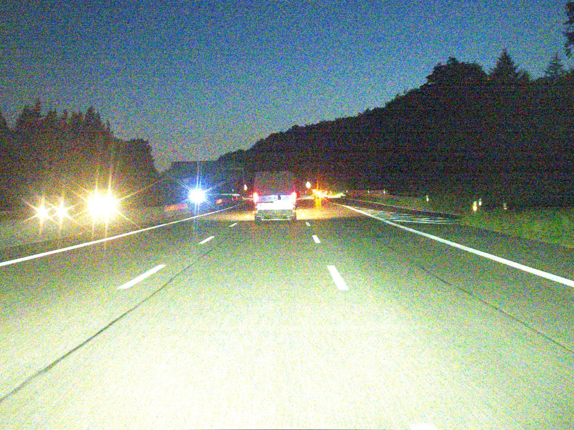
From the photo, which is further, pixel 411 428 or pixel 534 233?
pixel 534 233

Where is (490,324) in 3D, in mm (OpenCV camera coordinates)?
(2466, 1315, 14892)

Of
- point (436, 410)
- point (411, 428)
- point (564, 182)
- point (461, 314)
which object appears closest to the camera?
point (411, 428)

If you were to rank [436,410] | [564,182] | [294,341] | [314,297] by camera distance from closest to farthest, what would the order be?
[436,410]
[294,341]
[314,297]
[564,182]

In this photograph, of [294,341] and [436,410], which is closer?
[436,410]

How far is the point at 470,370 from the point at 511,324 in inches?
153

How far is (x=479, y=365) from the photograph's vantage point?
1137 centimetres

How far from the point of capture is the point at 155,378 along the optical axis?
34.0ft

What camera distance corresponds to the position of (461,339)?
1336 cm

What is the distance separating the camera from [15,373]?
10.6m

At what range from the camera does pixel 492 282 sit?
21423 millimetres

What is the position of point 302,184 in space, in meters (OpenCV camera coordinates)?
(0.70, -1.43, 56.67)

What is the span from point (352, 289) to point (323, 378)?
9.55 meters

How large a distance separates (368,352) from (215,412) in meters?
3.64

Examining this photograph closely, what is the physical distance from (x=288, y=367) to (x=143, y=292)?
8.37m

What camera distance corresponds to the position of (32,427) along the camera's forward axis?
319 inches

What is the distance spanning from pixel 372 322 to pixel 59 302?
4942mm

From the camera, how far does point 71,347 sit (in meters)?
12.4

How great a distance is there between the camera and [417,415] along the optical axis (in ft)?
28.8

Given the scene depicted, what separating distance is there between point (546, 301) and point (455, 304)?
1438 mm

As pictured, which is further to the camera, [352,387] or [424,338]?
[424,338]

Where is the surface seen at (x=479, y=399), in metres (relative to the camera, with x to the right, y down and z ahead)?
(1.48, 1.41, 9.45)

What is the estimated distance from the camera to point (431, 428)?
8252mm
